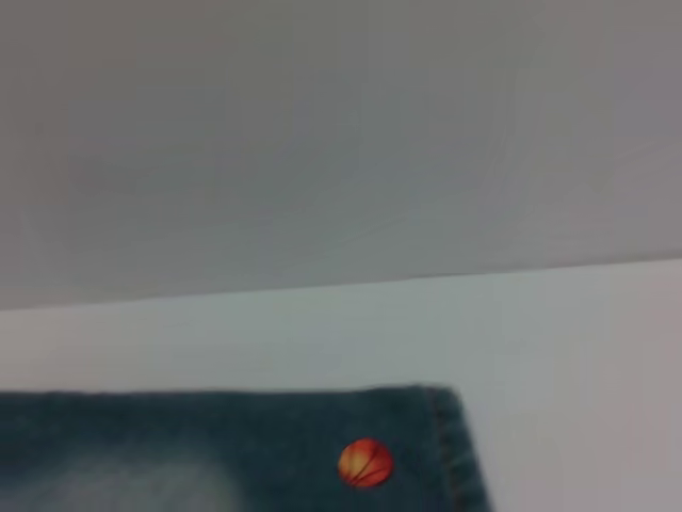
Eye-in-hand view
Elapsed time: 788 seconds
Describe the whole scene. A piece of dark blue denim with a faded patch lies on a plain white surface, with a small orange basketball design near its right edge. Behind it is a plain grey background. The image is a little blurry.
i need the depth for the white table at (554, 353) about 15.9 inches
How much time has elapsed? The elapsed time is 788 seconds.
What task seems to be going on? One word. Unclear
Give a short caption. Denim fabric on a white surface
